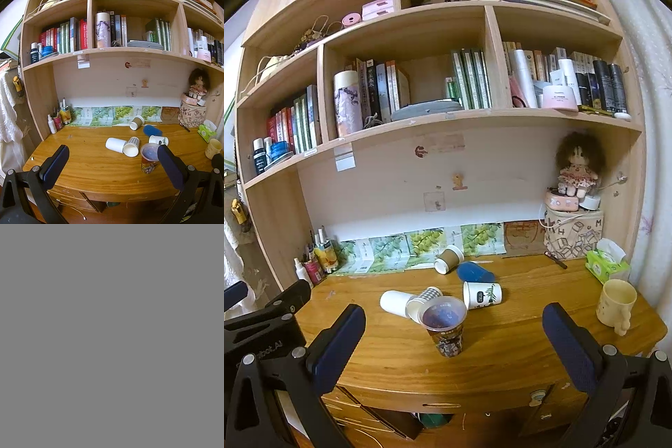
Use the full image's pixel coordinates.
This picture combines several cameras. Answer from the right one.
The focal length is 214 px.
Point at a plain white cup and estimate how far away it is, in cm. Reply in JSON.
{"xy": [392, 302], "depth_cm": 50.3}
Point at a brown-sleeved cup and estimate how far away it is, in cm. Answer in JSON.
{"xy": [448, 258], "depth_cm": 66.3}
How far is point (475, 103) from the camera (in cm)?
45.2
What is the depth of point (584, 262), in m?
0.62
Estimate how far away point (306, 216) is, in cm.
72.2
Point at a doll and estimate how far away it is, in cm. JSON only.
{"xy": [577, 172], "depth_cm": 57.0}
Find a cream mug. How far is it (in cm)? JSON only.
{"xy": [615, 305], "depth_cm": 34.1}
